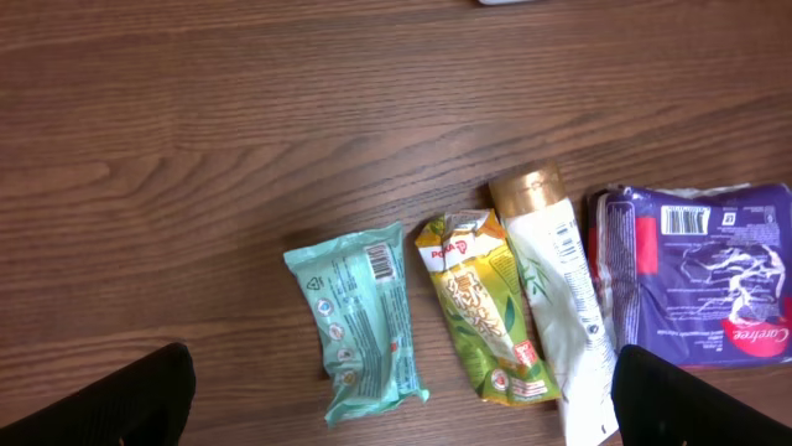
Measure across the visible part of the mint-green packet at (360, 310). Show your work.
Physical size ≈ 12.5 cm
Edges: (341, 237), (386, 411)
Apparent size = sqrt((386 - 341)^2 + (411 - 237)^2) = 180 px
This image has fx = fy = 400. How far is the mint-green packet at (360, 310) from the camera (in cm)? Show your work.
Distance from the camera = focal length * physical size / apparent size = 400 * 12.5 / 180 = 27.8 cm
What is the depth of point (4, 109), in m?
0.280
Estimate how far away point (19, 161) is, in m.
0.281
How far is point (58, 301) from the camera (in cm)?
28.4
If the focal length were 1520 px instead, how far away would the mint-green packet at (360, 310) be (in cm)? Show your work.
Distance from the camera = focal length * physical size / apparent size = 1520 * 12.5 / 180 = 105.6 cm
